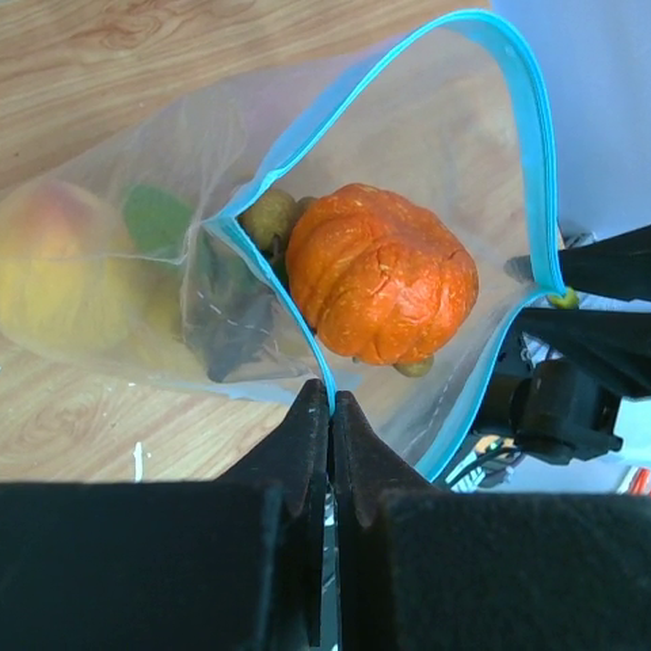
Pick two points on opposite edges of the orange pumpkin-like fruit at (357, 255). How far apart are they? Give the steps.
Physical span ≈ 7.1 cm
Endpoints: (311, 206), (442, 346)
Span in the image = sqrt((442 - 311)^2 + (346 - 206)^2) = 192 px
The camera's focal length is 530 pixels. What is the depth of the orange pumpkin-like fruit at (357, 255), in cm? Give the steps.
Distance from the camera = focal length * physical span / span in the image = 530 * 7.1 / 192 = 19.6 cm
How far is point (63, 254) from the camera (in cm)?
31.8
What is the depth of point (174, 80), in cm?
36.2
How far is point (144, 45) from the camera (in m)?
0.350
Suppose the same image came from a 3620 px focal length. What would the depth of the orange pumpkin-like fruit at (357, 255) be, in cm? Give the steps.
Distance from the camera = focal length * physical span / span in the image = 3620 * 7.1 / 192 = 133.9 cm
